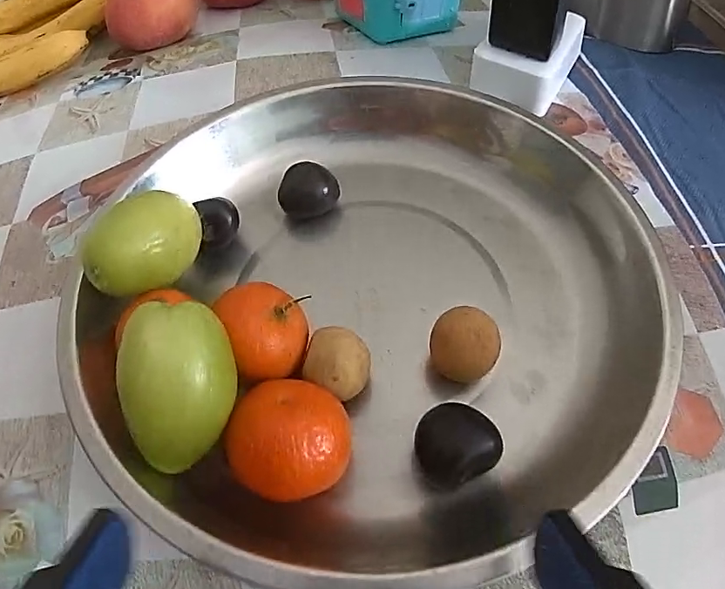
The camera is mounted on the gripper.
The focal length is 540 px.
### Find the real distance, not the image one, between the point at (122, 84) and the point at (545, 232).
~28.8 centimeters

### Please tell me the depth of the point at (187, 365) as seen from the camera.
~14.0 centimeters

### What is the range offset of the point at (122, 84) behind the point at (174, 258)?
~13.8 centimeters

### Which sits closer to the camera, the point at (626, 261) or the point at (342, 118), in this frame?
the point at (626, 261)

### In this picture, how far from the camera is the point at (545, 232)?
~22.8 centimeters

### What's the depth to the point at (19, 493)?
~16.5 centimeters

